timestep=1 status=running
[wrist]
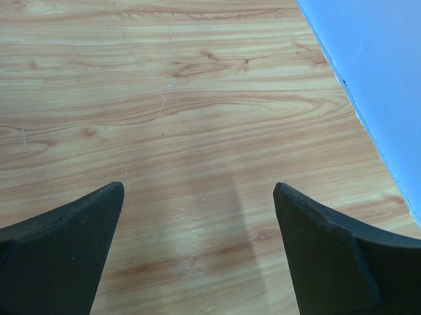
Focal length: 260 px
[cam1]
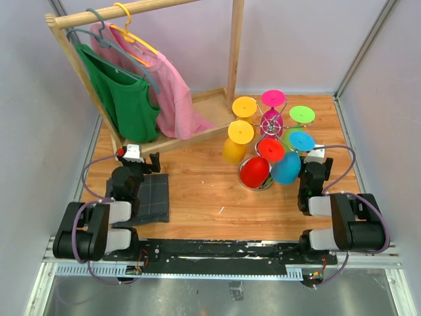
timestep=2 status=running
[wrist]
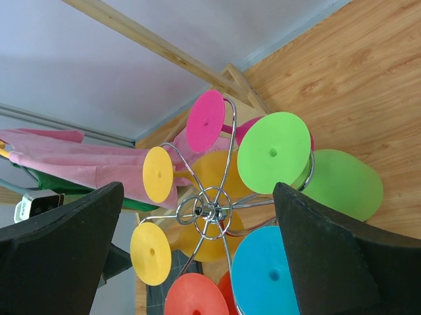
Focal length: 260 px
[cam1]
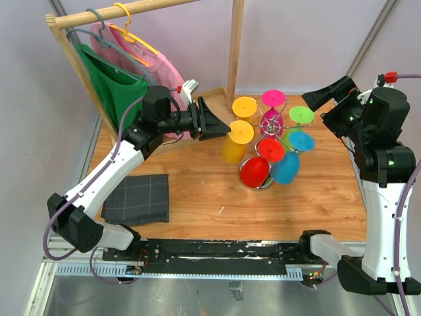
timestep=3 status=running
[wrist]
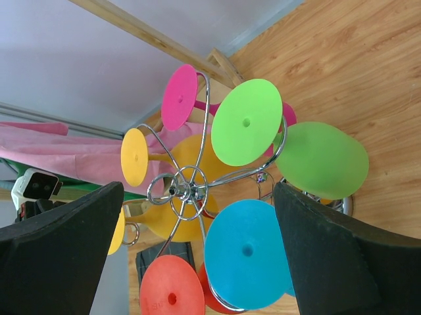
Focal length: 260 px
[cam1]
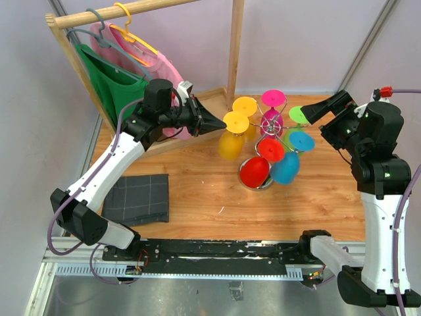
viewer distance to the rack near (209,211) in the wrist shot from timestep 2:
27.2 cm.
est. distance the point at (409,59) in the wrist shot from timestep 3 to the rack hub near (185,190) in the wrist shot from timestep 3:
43.8 cm.
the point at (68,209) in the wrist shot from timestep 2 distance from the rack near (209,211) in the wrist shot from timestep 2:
18.5 cm.
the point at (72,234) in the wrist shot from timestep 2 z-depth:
9.5 cm.
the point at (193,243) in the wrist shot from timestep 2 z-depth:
32.8 cm.
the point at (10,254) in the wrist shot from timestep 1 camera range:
6.6 cm.
